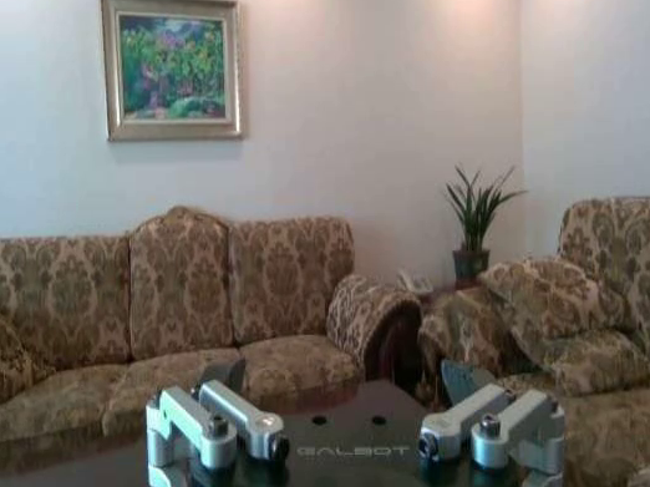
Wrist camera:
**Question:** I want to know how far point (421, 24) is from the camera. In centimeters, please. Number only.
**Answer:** 297.8

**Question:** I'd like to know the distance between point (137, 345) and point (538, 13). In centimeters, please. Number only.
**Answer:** 325.3

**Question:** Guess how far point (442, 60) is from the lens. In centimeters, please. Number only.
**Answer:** 303.6

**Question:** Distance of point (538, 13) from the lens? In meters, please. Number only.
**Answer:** 3.057

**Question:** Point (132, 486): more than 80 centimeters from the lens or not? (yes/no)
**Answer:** Yes

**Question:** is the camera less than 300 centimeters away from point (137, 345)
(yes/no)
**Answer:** Yes

